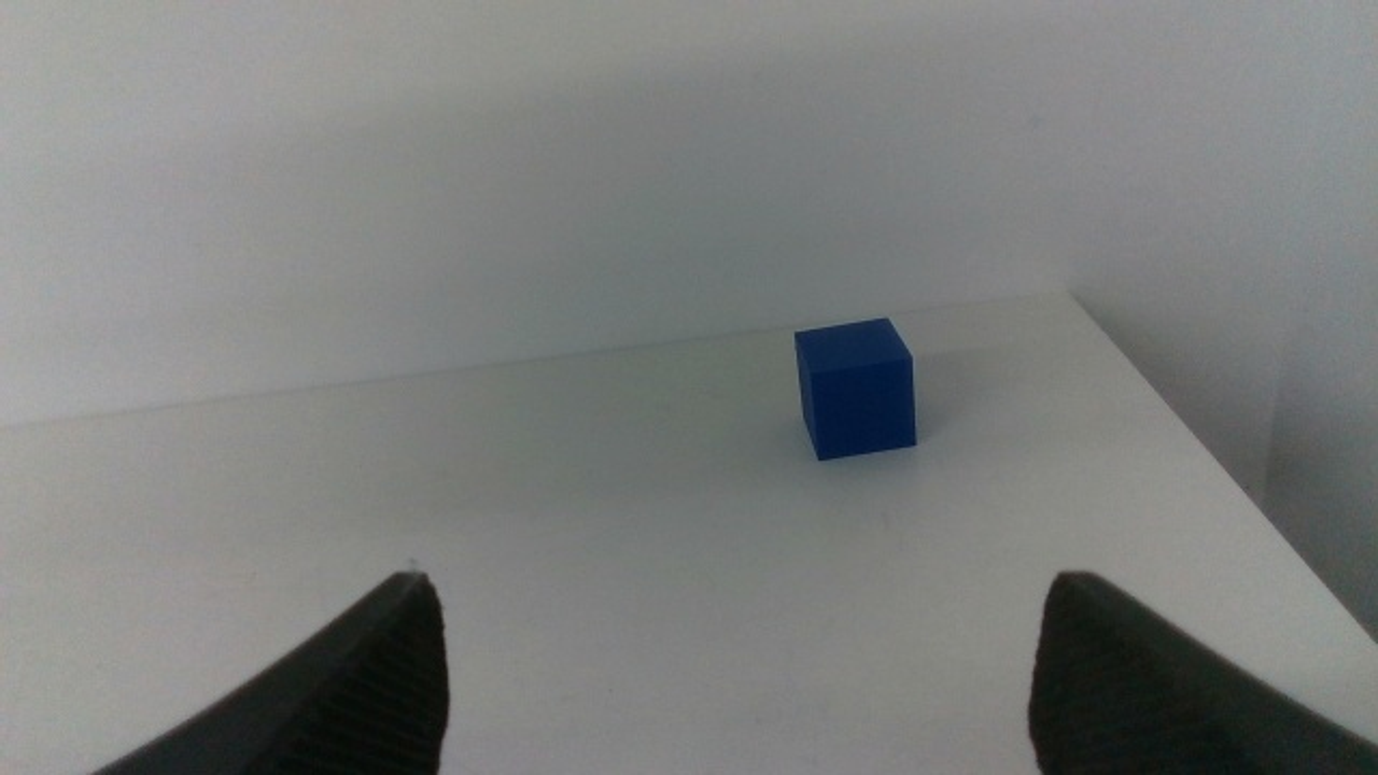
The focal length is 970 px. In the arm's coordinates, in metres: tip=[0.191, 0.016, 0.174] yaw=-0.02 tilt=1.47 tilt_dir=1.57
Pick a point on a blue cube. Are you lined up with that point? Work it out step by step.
Blue cube: pixel (853, 356)
Going straight down, the gripper lands: below the picture
Error right in the picture: about 0.057 m
Error up in the picture: about 0.337 m
Picture right, in the arm's axes = (cos(yaw), sin(yaw)) = (cos(-0.02), sin(-0.02)) = (1.000, -0.020)
Picture up, in the arm's axes = (-sin(yaw), cos(yaw)) = (0.020, 1.000)
Move = error right * picture right + error up * picture up = 0.057 * (1.000, -0.020) + 0.337 * (0.020, 1.000) = (0.064, 0.336) m
New position = tip + move = (0.191, 0.016) + (0.064, 0.336) = (0.255, 0.352) m
Distance to move = sqrt(0.064^2 + 0.336^2) = 0.342 m
Lined up (within 0.02 m)? 0.342 >= 0.02, so no
